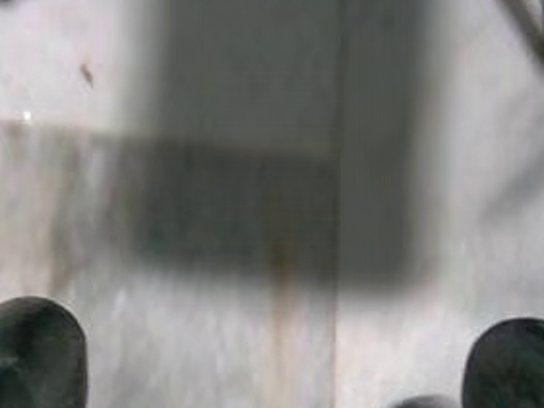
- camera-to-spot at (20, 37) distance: 685 mm
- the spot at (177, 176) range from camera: 674 mm
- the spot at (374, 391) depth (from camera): 676 mm
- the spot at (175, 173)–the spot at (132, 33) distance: 132 mm
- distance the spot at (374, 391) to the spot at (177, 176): 253 mm
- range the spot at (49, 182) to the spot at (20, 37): 131 mm
